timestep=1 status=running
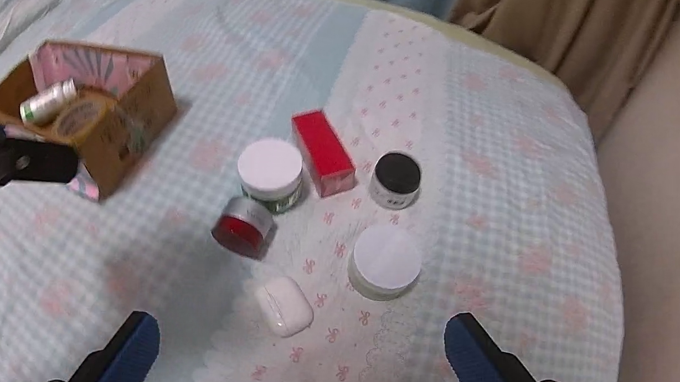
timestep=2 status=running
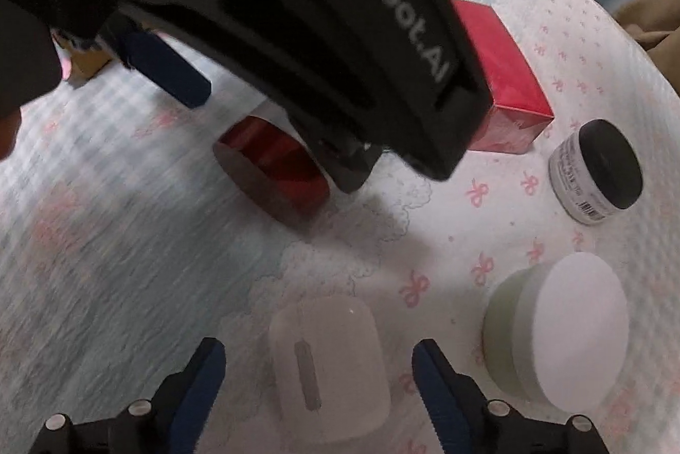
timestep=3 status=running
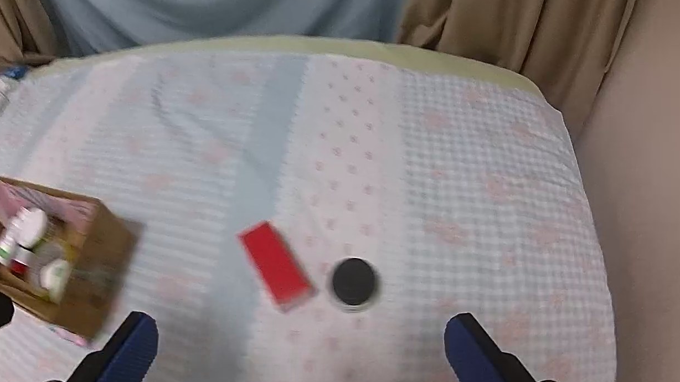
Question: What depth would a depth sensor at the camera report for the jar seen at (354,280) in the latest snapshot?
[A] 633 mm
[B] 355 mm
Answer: B

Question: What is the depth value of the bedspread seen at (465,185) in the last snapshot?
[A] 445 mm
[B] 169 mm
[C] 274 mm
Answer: A

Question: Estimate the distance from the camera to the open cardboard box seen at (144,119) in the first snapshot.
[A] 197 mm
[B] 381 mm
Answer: B

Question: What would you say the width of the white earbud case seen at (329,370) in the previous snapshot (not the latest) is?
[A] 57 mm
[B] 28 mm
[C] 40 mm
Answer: C

